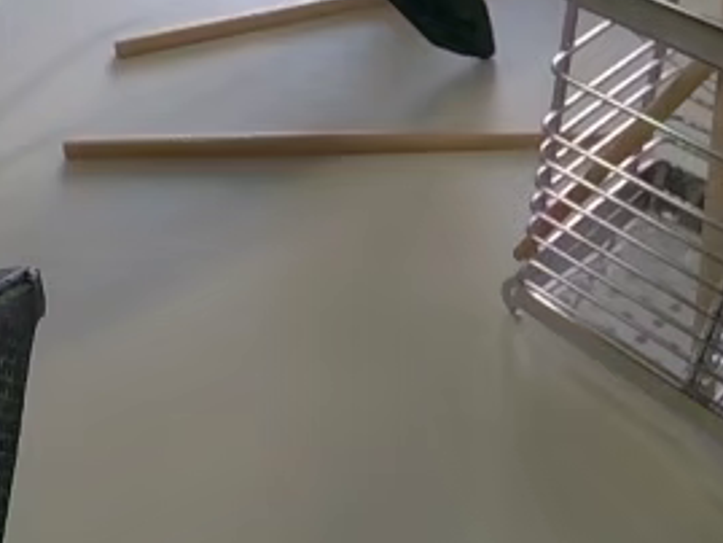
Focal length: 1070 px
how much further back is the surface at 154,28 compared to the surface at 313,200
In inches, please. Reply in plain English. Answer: That's about 3.0 in.
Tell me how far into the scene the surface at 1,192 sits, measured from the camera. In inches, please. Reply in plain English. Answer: It's 15.9 in away.
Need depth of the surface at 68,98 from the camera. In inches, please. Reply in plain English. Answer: Looks like 17.4 in.
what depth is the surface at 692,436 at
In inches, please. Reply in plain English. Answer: Approximately 13.1 in.
